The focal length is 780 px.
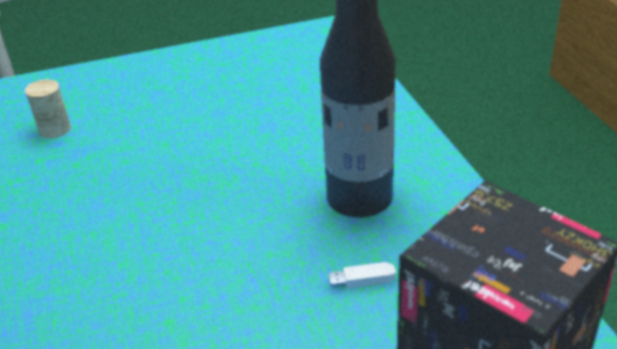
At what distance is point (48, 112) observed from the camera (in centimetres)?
77.0

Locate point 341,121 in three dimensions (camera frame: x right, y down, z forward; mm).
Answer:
(27, -42, 612)

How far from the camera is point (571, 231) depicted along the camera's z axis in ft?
1.125

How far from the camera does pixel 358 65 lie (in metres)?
0.581

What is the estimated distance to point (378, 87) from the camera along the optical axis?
1.944 ft

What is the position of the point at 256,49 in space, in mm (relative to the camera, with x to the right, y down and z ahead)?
(-59, -144, 912)

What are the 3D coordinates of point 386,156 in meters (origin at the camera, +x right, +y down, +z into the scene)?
(0.065, -0.015, 0.640)

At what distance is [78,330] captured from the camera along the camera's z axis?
588mm

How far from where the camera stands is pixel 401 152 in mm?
740

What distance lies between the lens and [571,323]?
1.057ft

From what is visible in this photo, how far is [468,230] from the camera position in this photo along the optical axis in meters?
0.348

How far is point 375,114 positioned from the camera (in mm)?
606
